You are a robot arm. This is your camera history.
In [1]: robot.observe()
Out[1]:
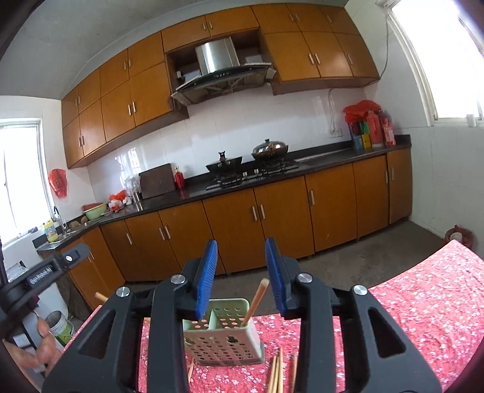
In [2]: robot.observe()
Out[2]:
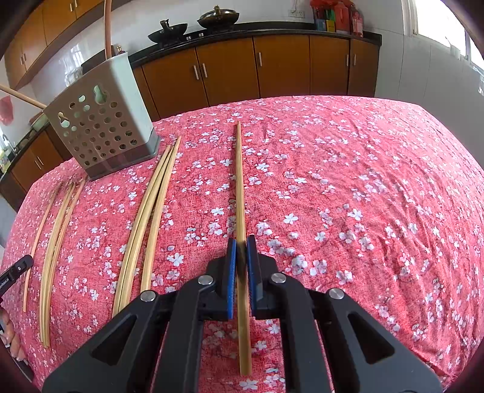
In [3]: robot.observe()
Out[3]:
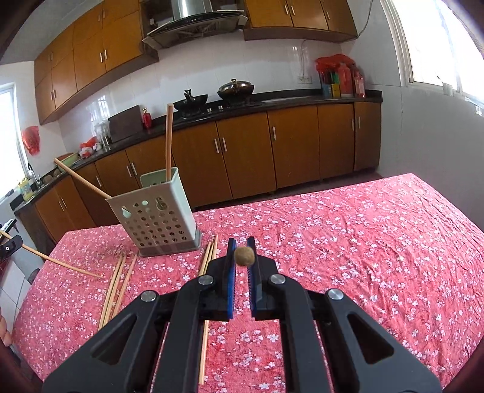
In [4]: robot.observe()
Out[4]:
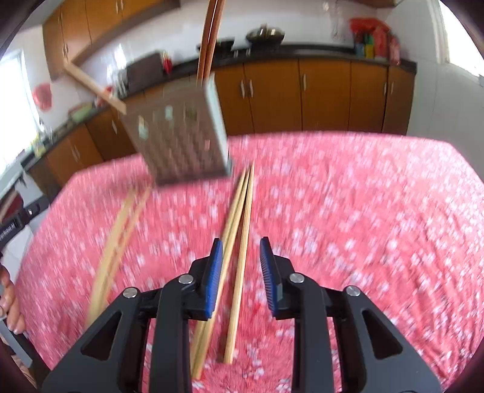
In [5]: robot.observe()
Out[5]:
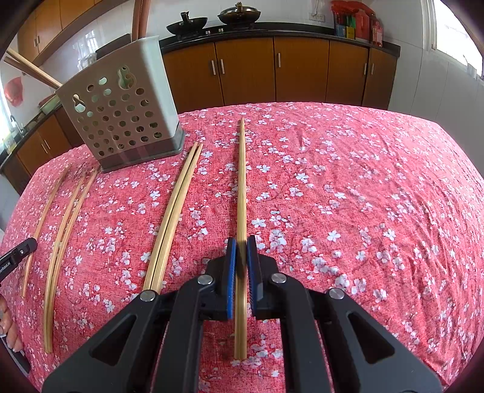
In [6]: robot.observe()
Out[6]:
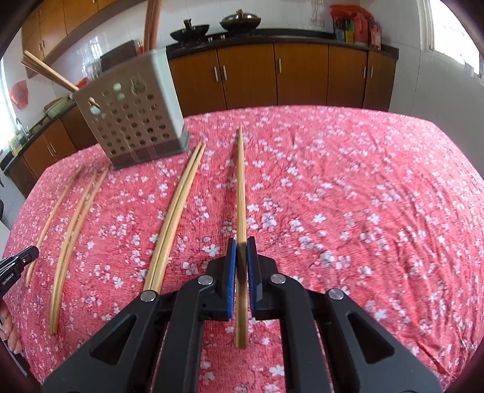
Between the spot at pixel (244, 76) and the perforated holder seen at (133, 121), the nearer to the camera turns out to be the perforated holder seen at (133, 121).
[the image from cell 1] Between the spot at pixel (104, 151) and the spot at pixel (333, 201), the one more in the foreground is the spot at pixel (333, 201).
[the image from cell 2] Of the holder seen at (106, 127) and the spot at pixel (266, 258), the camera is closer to the spot at pixel (266, 258).
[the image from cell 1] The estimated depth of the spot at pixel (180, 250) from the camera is five feet.
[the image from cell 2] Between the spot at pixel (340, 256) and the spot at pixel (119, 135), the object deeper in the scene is the spot at pixel (119, 135).
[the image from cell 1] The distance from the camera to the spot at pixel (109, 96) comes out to four feet.
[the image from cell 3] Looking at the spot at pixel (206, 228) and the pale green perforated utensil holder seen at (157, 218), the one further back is the spot at pixel (206, 228).
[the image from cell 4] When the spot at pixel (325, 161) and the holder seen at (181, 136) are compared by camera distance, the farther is the spot at pixel (325, 161).
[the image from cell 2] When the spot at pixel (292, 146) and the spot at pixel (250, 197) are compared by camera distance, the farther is the spot at pixel (292, 146).
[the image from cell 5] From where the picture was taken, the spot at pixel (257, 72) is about three feet away.
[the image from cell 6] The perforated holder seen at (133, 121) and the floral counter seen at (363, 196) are one foot apart.
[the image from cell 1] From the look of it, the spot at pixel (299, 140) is six feet from the camera.
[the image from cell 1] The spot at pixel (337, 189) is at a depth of four feet.
